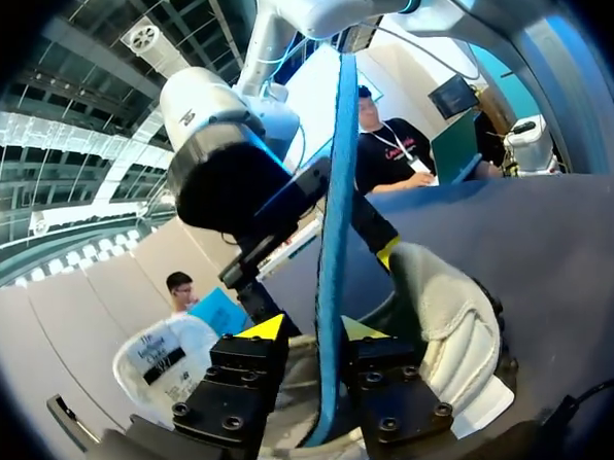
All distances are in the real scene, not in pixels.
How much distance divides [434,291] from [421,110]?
8.678 feet

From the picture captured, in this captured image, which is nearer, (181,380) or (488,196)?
(181,380)

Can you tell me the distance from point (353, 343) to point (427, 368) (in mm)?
34

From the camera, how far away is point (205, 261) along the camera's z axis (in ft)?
8.471

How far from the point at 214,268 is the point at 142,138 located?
164.95 inches

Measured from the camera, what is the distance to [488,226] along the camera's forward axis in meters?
0.205

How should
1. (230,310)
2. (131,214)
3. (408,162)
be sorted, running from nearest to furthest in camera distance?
(230,310), (408,162), (131,214)

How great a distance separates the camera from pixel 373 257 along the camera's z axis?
1.325 ft

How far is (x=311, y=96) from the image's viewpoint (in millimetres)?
1595

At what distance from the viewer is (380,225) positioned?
0.463ft

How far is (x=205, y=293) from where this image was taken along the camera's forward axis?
238.6 cm

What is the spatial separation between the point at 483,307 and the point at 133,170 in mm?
6842

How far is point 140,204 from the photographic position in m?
5.365

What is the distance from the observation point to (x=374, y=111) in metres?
1.106

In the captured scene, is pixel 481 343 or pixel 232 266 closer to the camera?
pixel 481 343

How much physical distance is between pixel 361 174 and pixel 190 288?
154.2 cm

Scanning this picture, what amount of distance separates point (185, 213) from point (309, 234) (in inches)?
63.53

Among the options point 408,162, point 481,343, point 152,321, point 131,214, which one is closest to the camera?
point 481,343

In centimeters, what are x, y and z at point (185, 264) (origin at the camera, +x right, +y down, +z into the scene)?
(-149.6, 42.5, 237.1)

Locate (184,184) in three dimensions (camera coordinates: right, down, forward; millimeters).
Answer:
(-67, -25, 105)

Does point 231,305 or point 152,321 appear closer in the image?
point 231,305

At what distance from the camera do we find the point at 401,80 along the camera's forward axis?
189.8cm

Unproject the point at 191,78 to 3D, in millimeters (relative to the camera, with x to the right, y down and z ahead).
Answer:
(-150, -194, 199)
